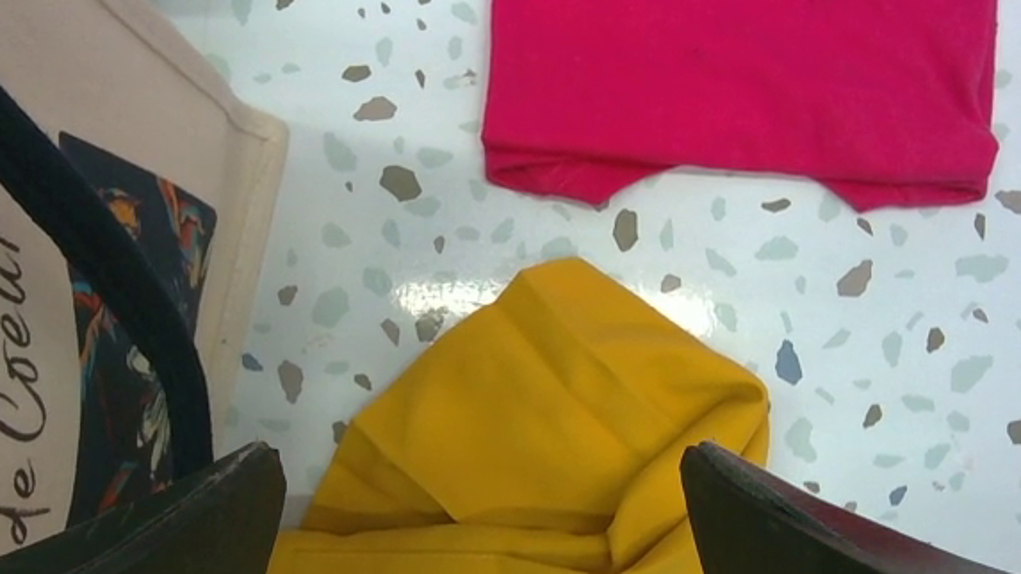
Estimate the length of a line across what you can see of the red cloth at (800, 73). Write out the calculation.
Real size ≈ 23.7 cm
Endpoints: (490, 73), (991, 73)
Size in the image = 991 − 490 = 501 px
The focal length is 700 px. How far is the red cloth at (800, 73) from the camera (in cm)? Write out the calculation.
Distance from the camera = focal length × real size ÷ size in the image = 700 × 23.7 ÷ 501 = 33.1 cm
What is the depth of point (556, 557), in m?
0.290
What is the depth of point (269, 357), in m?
0.344
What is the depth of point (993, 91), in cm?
34.1
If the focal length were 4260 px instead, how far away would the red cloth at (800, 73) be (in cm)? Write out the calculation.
Distance from the camera = focal length × real size ÷ size in the image = 4260 × 23.7 ÷ 501 = 201.5 cm
